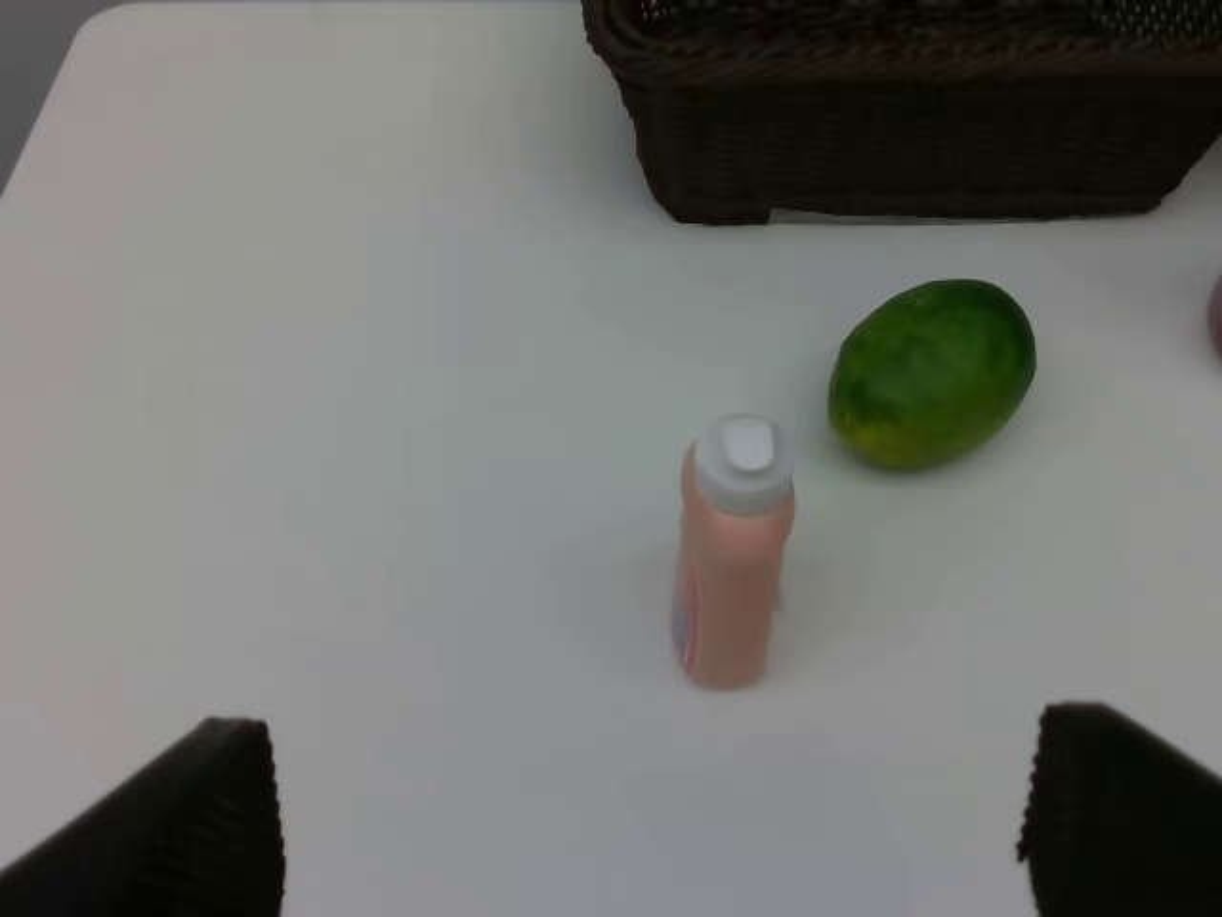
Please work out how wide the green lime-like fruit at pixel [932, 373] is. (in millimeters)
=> 79
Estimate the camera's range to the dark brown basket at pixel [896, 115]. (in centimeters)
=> 47.8
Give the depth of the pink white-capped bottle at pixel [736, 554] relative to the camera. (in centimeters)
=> 32.9
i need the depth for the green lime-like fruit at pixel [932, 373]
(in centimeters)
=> 40.8
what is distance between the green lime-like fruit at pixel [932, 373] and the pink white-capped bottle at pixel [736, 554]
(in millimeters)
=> 124
